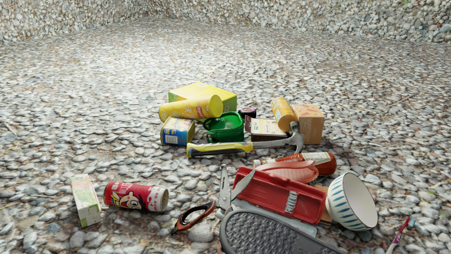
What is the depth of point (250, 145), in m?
0.877
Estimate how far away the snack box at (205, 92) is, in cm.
117.9
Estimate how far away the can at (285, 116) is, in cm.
99.4
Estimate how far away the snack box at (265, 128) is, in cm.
98.9
